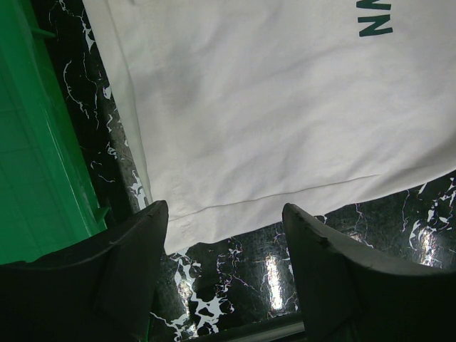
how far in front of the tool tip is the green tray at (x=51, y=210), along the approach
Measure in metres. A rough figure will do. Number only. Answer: 0.04
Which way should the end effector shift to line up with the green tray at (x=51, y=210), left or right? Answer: left
